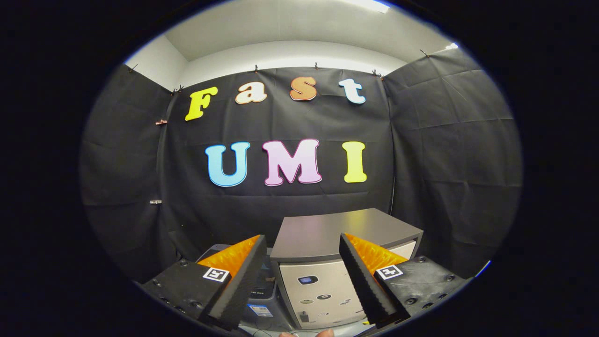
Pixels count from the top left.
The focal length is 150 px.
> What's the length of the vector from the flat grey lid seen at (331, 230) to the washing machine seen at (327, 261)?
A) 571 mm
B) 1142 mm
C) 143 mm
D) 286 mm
C
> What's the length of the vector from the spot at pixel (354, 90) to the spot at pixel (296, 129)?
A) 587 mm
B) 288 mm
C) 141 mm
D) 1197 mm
A
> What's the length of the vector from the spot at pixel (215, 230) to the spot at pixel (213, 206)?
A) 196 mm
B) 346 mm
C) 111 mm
A
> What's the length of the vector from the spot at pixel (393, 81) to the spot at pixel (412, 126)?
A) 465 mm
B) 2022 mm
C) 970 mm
A
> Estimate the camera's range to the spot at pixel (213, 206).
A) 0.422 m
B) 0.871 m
B
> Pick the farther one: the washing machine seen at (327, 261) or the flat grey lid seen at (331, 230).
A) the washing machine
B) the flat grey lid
B
